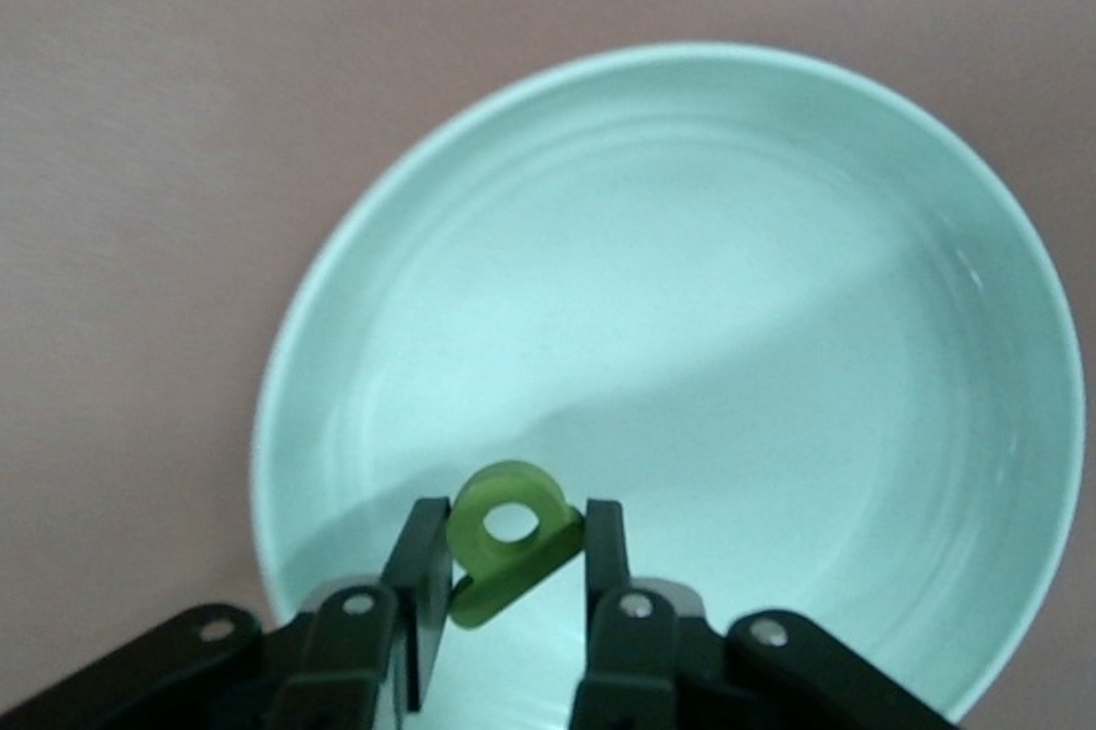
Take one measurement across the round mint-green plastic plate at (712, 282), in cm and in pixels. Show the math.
True size: about 19.0 cm
Edge pixels: (295, 300), (1082, 415)
Apparent size = sqrt((1082 - 295)^2 + (415 - 300)^2) = 795 px
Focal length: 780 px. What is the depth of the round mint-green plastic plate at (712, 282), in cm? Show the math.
Depth = focal length * true size / apparent size = 780 * 19.0 / 795 = 18.6 cm
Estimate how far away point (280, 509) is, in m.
0.174
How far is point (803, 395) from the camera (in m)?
0.205
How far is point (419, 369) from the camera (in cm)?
19.0
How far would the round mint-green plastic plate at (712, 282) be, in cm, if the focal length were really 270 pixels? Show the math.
Depth = focal length * true size / apparent size = 270 * 19.0 / 795 = 6.5 cm
